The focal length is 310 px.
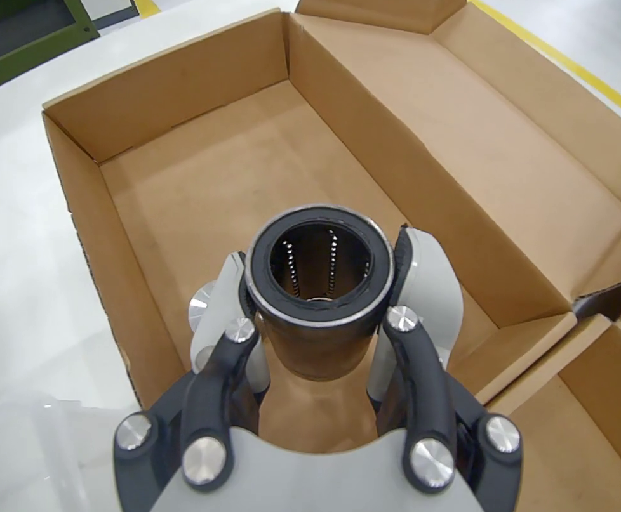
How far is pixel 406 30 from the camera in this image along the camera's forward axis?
326mm

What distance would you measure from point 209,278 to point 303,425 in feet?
0.41

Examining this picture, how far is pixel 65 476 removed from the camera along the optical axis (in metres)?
0.19

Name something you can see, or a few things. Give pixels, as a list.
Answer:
- linear bearing (315, 344)

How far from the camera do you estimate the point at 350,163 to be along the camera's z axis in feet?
0.88

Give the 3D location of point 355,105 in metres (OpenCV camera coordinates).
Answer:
(0.033, -0.117, 0.234)

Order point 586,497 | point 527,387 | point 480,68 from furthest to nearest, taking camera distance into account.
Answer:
point 480,68 → point 586,497 → point 527,387

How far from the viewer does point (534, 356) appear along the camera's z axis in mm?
140

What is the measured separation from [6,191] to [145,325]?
22.8 cm

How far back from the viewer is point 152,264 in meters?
0.24

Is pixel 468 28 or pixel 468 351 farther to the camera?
pixel 468 28

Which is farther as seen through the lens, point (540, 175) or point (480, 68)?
point (480, 68)

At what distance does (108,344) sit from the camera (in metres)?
0.23

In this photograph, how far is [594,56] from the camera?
1252 mm

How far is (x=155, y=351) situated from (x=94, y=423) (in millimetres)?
74

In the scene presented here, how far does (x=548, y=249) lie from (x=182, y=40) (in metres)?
0.43

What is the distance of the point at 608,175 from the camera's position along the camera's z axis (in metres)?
0.26

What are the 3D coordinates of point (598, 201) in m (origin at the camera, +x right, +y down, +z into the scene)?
(0.243, -0.046, 0.232)
